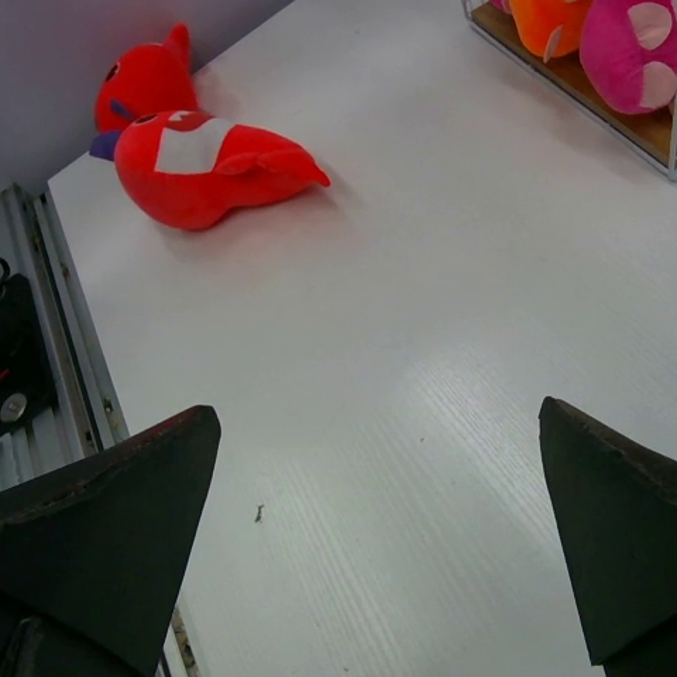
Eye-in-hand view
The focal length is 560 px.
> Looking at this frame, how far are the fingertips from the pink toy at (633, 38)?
322 millimeters
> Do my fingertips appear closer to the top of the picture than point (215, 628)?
yes
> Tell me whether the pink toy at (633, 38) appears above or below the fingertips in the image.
above
